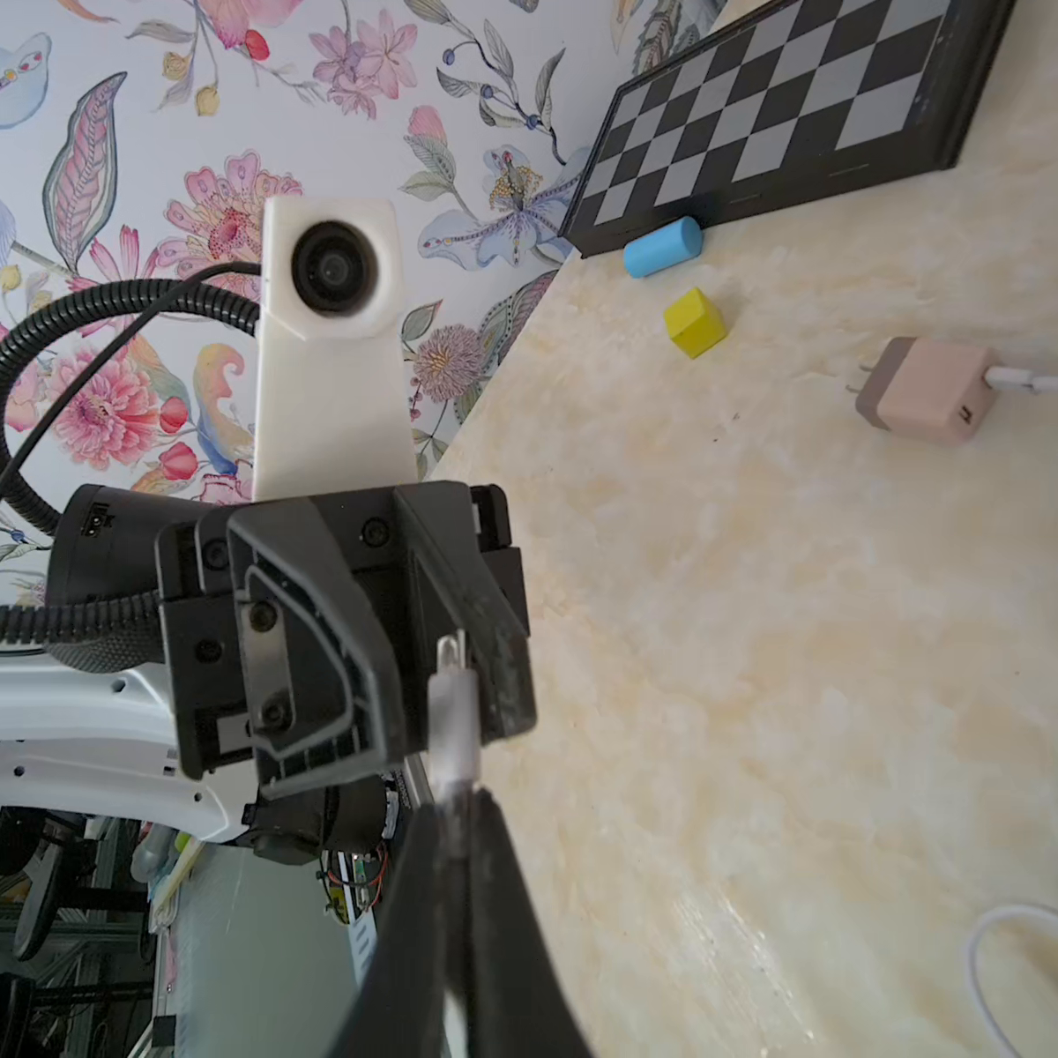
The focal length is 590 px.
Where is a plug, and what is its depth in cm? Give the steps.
Pixel: (929, 398)
Endpoints: (920, 439), (934, 340)
Size in the image = √((934 − 920)² + (439 − 340)²) = 100 px
Physical size ≈ 4.8 cm
Depth = focal length × physical size / size in the image = 590 × 4.8 / 100 = 28.3 cm
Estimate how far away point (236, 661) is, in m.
0.15
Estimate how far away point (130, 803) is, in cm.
37.8
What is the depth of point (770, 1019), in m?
0.27
